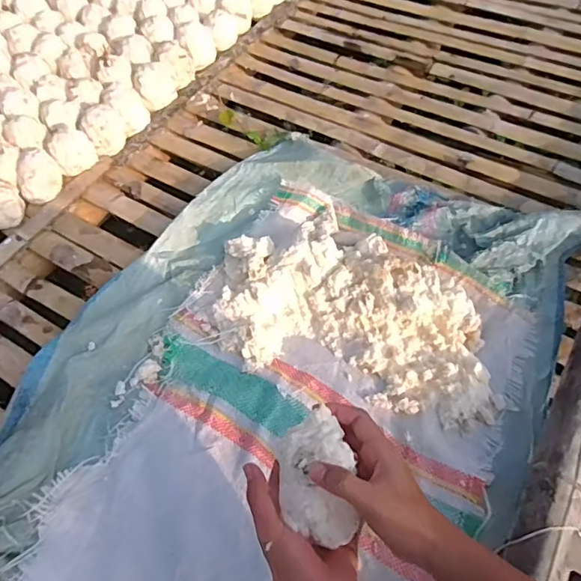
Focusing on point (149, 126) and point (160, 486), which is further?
point (149, 126)

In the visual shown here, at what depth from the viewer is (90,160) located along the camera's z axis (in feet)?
3.35

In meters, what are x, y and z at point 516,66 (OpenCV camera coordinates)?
(0.499, -0.496, 1.135)

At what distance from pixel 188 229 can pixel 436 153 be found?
1.666ft

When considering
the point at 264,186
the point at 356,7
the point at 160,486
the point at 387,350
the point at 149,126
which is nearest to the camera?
the point at 160,486

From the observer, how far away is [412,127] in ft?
3.54

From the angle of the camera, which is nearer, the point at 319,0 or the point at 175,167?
the point at 175,167

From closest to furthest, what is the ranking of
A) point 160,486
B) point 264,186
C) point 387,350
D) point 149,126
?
point 160,486
point 387,350
point 264,186
point 149,126

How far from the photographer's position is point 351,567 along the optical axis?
1.513 feet

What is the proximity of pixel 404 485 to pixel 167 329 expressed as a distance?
1.551ft

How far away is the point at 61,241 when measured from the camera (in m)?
0.93

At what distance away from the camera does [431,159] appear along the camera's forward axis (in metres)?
1.01

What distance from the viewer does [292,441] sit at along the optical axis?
0.47 m

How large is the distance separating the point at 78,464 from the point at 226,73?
91.3 cm

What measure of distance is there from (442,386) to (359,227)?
1.035 ft

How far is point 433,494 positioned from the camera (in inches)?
25.09

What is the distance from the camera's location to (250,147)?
1.06 metres

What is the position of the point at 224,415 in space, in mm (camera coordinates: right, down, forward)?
(-93, 177, 722)

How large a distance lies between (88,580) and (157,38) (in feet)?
3.52

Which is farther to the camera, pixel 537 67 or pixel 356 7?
pixel 356 7

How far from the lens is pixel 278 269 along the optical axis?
0.80 m

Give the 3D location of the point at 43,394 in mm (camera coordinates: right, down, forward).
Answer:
(-349, 148, 725)

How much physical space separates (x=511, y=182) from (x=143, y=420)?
766 millimetres
